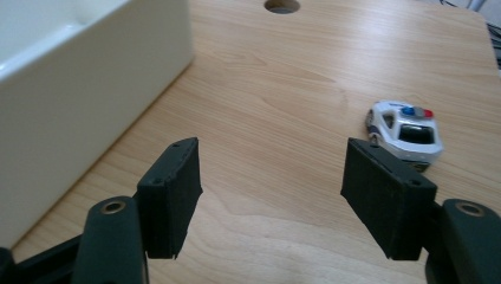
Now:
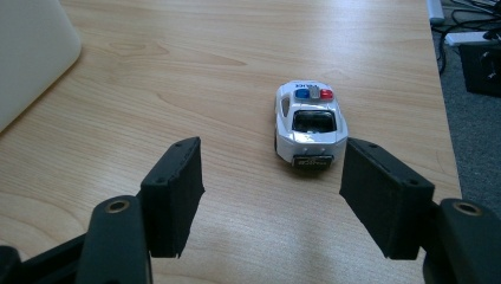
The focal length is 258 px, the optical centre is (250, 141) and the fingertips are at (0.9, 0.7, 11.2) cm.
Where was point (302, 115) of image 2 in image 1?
[406, 129]
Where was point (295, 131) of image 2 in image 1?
[401, 141]
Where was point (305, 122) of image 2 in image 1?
[408, 134]
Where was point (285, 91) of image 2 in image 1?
[384, 108]
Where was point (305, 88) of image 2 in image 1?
[403, 107]
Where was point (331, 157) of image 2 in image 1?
[427, 164]
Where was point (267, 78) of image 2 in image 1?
[355, 95]
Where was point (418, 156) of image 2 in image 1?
[496, 174]
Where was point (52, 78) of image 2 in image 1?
[175, 76]
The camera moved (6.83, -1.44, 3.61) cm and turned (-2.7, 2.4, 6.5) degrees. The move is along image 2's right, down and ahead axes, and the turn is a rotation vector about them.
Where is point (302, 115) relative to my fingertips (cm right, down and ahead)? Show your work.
Same point in image 1: (406, 129)
Lens distortion: small
Corrected for the turn = (406, 129) rotated by (2.7, -2.4, -6.5) degrees = (389, 101)
Disparity in x = 389 - 302 = 87 px
Pixels from centre = 389 - 250 = 139 px
Depth = (focal length * move right - pixels from centre * move ahead) / disparity = (258 * 6.83 - 139 * 3.61) / 87 = (1762.14 - 501.79) / 87 = 1260.35 / 87 = 14.5 cm
Right of the camera = (x - centre x) * depth / focal length = (302 - 250) * 14.5 / 258 = 2.9 cm
Down from the camera = (y - centre y) * depth / focal length = (115 - 141) * 14.5 / 258 = -1.5 cm
Offset = (right, down, depth) - fingertips = (2.9, -1.5, 14.5) - (0.9, 0.7, 11.2) = (2.0, -2.2, 3.3) cm
Between the fingers? no
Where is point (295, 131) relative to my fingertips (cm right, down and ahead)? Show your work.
Same point in image 1: (401, 141)
Lens distortion: small
Corrected for the turn = (401, 141) rotated by (2.7, -2.4, -6.5) degrees = (386, 113)
Disparity in x = 386 - 295 = 91 px
Pixels from centre = 386 - 250 = 136 px
Depth = (focal length * move right - pixels from centre * move ahead) / disparity = (258 * 6.83 - 136 * 3.61) / 91 = (1762.14 - 490.96) / 91 = 1271.18 / 91 = 14.0 cm
Right of the camera = (x - centre x) * depth / focal length = (295 - 250) * 14.0 / 258 = 2.4 cm
Down from the camera = (y - centre y) * depth / focal length = (131 - 141) * 14.0 / 258 = -0.5 cm
Offset = (right, down, depth) - fingertips = (2.4, -0.5, 14.0) - (0.9, 0.7, 11.2) = (1.5, -1.2, 2.8) cm
Between the fingers? no
